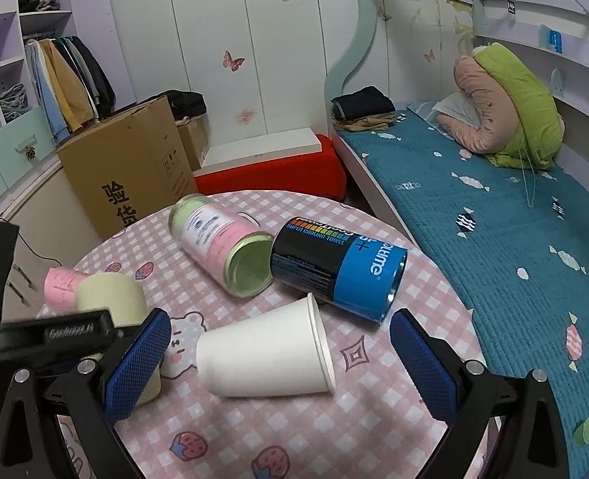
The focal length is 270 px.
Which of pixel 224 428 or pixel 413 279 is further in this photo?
pixel 413 279

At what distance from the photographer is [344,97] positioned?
1289mm

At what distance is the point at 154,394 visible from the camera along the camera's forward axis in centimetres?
17.2

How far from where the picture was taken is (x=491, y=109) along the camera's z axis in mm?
852

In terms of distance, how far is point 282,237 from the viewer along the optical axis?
0.756ft

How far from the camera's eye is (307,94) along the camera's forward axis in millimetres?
1415

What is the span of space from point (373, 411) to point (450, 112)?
147.5 centimetres

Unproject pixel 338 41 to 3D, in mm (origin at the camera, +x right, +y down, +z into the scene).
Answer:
(268, -1118, 1211)

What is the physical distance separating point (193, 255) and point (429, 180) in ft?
2.96

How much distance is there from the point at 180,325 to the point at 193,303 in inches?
1.18

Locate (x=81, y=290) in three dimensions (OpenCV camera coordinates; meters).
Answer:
(-0.190, 0.047, 0.183)

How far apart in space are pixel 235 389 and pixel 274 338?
5.2 centimetres

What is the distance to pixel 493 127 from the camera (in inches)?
34.03

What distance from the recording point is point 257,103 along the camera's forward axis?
1413 mm

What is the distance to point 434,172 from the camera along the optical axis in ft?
3.06

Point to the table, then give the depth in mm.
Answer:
(366, 453), 140 mm

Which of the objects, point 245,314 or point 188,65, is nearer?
point 245,314

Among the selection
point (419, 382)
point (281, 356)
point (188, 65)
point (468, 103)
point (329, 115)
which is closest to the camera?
point (419, 382)
